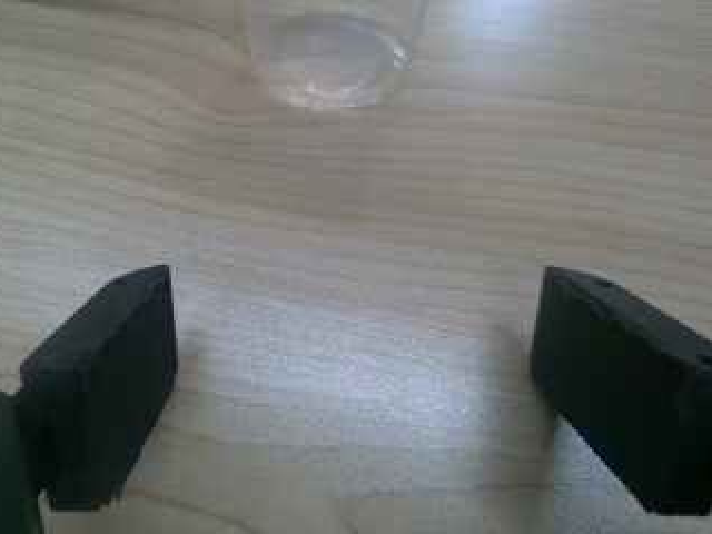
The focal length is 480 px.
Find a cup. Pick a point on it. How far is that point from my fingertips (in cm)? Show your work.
Where the fingertips would meet: at (350, 303), depth ≈ 11.2 cm
Cup: at (337, 52), depth ≈ 15.3 cm
Ahead = object depth - fingertip depth = 15.3 - 11.2 = 4.1 cm
Right of the fingertips ≈ -0.1 cm
Down from the fingertips ≈ -7.7 cm
Distance = √(ahead² + right² + down²) = √(4.1² + (-0.1)² + (-7.7)²) = 8.7 cm
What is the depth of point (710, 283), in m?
0.115
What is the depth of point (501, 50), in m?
0.155
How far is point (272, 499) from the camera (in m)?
0.093
